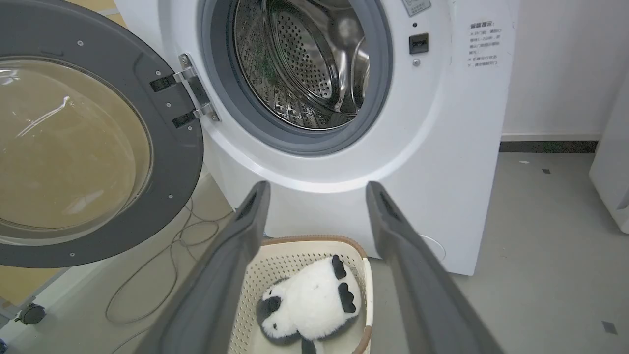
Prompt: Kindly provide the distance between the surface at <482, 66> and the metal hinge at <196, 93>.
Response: ~48.2 cm

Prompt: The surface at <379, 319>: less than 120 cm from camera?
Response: yes

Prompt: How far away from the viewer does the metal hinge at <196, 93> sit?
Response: ~48.3 cm

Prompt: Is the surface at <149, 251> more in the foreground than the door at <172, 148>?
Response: no

